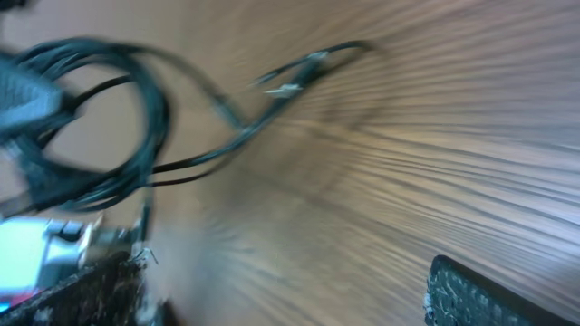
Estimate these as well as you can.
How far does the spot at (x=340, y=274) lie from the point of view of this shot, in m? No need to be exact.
Roughly 0.24 m.
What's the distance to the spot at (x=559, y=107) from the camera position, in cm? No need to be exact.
Roughly 15 cm.
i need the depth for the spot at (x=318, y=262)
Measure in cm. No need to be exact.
Roughly 27 cm.
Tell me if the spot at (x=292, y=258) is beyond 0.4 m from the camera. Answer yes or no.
No.
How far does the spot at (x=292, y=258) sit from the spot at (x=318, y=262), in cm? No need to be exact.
Roughly 4 cm.
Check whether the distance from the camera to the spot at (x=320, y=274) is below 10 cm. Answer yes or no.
No.
